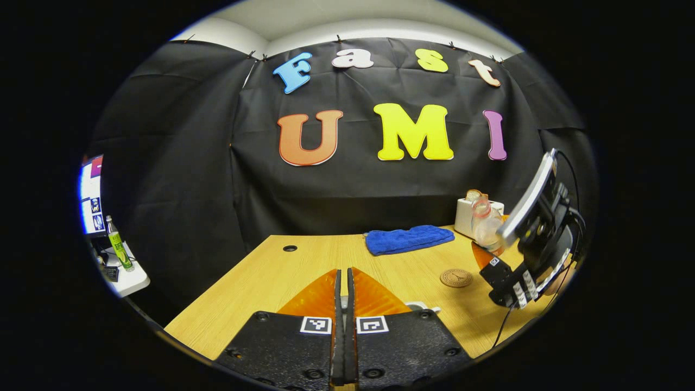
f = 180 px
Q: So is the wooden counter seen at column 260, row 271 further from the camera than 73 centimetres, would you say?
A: No.
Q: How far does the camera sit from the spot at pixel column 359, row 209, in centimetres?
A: 70.8
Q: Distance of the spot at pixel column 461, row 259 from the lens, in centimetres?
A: 40.1
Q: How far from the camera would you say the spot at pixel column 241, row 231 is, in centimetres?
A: 76.0
